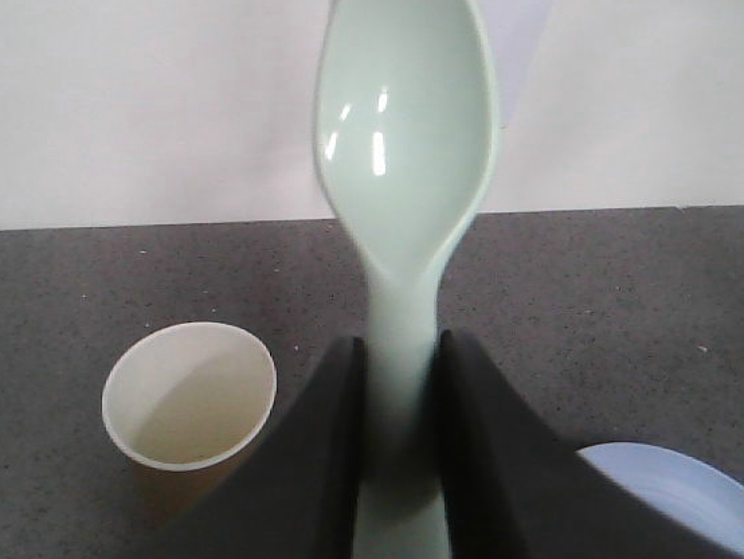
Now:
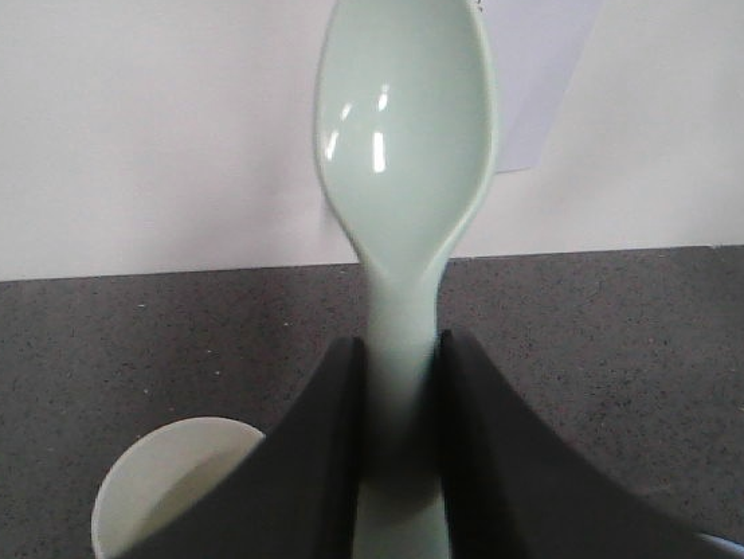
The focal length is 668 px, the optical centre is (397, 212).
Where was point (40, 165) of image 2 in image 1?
[49, 117]
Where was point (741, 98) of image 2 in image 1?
[699, 61]
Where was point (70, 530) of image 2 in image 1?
[79, 440]
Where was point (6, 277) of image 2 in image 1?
[16, 226]
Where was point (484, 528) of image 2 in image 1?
on the gripper
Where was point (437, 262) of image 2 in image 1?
moved
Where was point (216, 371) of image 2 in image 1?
[212, 309]
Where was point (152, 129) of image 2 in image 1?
[152, 83]
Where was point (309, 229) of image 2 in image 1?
[298, 183]
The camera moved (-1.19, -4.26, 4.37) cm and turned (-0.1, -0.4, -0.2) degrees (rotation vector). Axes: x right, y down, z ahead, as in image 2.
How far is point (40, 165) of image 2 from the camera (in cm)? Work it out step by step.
Match in image 1: (49, 117)
Lens distortion: small
Without the rotation = (49, 117) rotated by (0.1, 0.4, 0.2) degrees = (55, 115)
Shift in y = 115 - 165 = -50 px
Pixels from centre = 115 - 212 = -97 px
Depth = (focal length × move down - pixels from centre × move ahead) / shift = (668 × (-4.26) - (-97) × 4.37) / (-50) = (-2845.68 - (-423.89)) / (-50) = -2421.79 / (-50) = 48.4 cm
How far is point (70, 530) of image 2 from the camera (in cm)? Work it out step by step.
Match in image 1: (79, 440)
Lens distortion: small
Without the rotation = (79, 440) rotated by (0.1, 0.4, 0.2) degrees = (84, 437)
Shift in y = 437 - 530 = -93 px
Pixels from centre = 437 - 212 = 225 px
Depth = (focal length × move down - pixels from centre × move ahead) / shift = (668 × (-4.26) - 225 × 4.37) / (-93) = (-2845.68 - 983.25) / (-93) = -3828.93 / (-93) = 41.2 cm
